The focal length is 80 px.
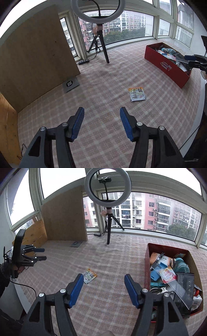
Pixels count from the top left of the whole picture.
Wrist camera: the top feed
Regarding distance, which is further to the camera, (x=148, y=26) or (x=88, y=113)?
(x=148, y=26)

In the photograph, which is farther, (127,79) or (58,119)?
(127,79)

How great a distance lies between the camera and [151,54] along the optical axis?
0.361 meters

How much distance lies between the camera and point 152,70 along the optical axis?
35.5 centimetres

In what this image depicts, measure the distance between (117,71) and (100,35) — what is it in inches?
8.38

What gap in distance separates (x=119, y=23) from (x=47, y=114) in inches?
29.30

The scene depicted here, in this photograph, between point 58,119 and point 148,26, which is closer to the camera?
point 58,119

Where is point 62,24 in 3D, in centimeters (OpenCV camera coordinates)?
(-22.8, -36.1, 30.6)

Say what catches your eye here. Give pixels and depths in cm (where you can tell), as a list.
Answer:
- small dark card (71, 84): 36.0 cm
- box (167, 67): 30.1 cm
- brown board (34, 62)

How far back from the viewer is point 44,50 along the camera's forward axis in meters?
0.255

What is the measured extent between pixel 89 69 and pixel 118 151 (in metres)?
0.393

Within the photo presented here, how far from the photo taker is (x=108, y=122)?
24.0cm

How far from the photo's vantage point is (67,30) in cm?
35.1

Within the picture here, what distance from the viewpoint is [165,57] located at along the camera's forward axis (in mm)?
300

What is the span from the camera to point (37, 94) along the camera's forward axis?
0.333 m

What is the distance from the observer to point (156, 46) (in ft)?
1.311

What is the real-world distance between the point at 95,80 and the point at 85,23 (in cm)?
38.1

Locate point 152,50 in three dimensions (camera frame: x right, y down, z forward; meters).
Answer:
(0.272, -0.205, 0.338)
